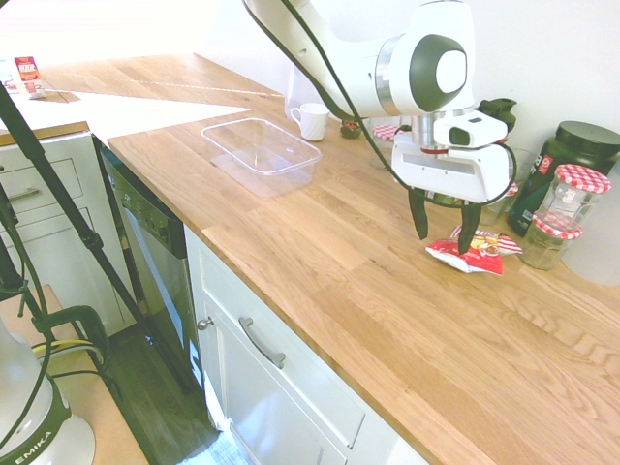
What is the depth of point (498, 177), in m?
0.49
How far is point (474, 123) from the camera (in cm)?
48.9
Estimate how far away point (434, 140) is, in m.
0.52
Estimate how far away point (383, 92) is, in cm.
44.5
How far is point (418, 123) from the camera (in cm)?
53.0
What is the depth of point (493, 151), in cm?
48.2
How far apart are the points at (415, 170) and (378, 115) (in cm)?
14.6
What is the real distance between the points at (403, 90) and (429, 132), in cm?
11.3
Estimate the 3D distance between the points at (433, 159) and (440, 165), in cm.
1.5
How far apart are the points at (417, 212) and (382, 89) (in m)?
0.26
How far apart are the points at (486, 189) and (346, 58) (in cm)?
24.8
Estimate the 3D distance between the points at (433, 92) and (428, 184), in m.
0.19
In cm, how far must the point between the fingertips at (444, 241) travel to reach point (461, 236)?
5.3
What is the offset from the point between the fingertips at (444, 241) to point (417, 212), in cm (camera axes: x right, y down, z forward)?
-4.0, -4.9, 1.8
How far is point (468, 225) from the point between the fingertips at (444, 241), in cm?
7.5
